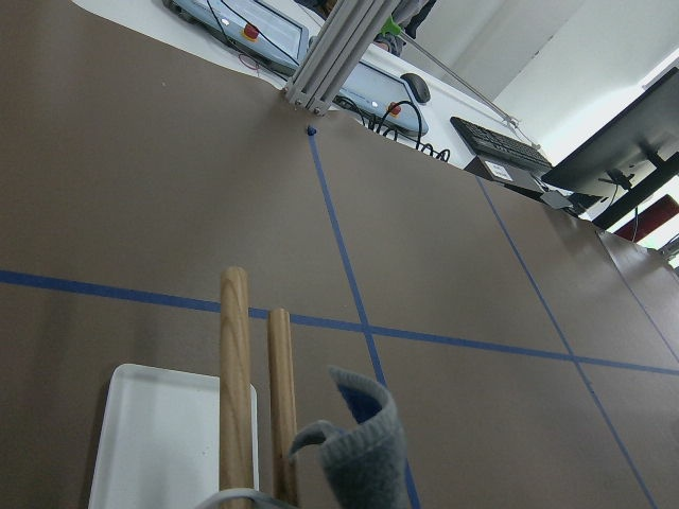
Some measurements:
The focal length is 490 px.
Looking at this photo, is the point at (204, 466) or the point at (515, 321) farther from where the picture was taken? The point at (515, 321)
the camera and the point at (268, 55) more than 40 centimetres apart? (yes/no) Yes
Which object, the point at (540, 54) or the point at (628, 364), has more distance to the camera? The point at (540, 54)
Where along the depth axis is the point at (599, 411), counting from the camera? 68.3 centimetres
distance from camera to the point at (394, 65)? 143.4 centimetres
Say how far the point at (204, 466) is from the point at (515, 321). 50.5 centimetres
Based on this photo, what's the distance between the point at (628, 364) and the point at (268, 55)? 86.4 centimetres
